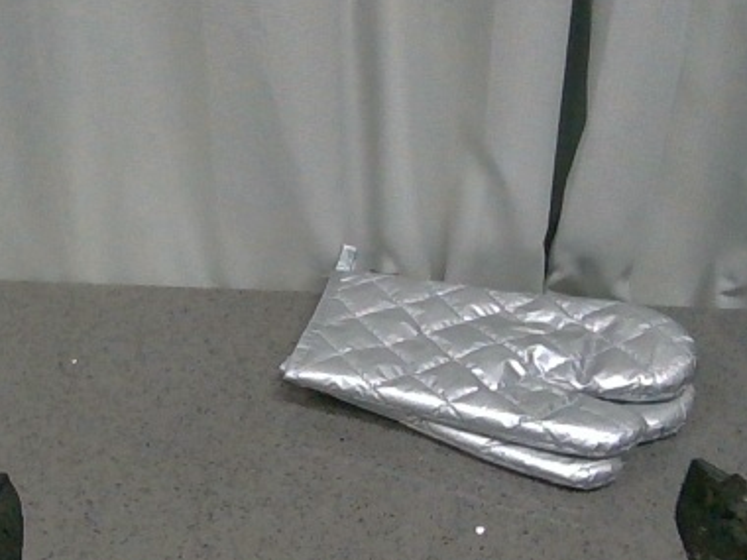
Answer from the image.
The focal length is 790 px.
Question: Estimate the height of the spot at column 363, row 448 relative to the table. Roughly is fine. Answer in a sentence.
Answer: Relative to the table, the height of the spot at column 363, row 448 is 0 millimetres.

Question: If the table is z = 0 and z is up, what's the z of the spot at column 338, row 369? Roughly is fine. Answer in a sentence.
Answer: Measured up from the table, the spot at column 338, row 369 is at 38 millimetres.

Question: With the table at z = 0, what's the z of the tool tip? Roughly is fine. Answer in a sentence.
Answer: The tool tip's height over the table is 258 millimetres.

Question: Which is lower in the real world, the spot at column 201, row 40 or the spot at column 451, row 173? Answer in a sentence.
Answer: The one that's lower is the spot at column 451, row 173.

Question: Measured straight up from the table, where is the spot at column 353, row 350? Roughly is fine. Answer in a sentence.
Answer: The spot at column 353, row 350 is 40 millimetres above the table.

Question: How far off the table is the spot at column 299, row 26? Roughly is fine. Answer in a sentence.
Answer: The spot at column 299, row 26 is 211 millimetres above the table.

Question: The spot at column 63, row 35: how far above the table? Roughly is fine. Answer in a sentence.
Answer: Measured up from the table, the spot at column 63, row 35 is at 198 millimetres.

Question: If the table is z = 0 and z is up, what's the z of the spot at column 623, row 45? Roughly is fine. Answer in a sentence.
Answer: The spot at column 623, row 45 is 210 millimetres above the table.

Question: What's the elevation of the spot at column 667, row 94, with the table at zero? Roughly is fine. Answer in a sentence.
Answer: The spot at column 667, row 94 is 178 millimetres above the table.

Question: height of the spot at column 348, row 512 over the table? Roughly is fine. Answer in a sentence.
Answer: The spot at column 348, row 512 is 0 millimetres above the table.

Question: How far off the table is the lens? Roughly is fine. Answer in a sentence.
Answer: The camera is 330 millimetres above the table.

